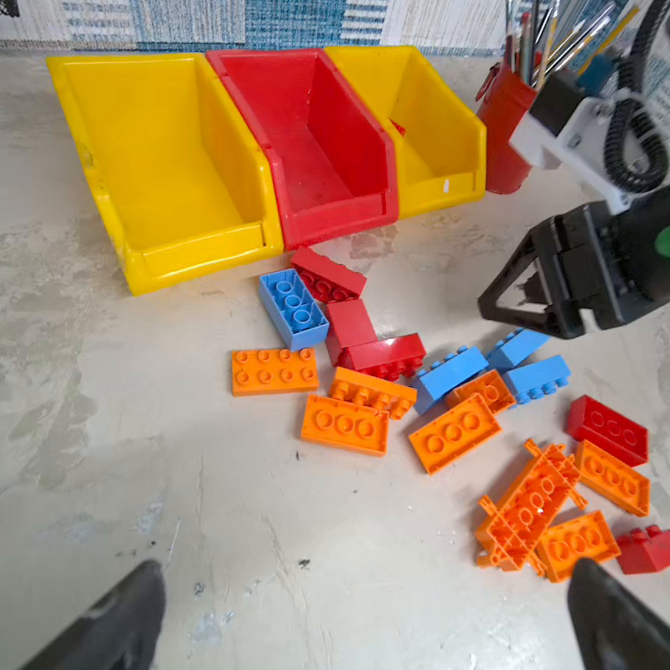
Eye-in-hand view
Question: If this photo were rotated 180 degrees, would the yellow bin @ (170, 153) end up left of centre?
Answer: no

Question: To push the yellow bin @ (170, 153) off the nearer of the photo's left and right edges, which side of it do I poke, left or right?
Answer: right

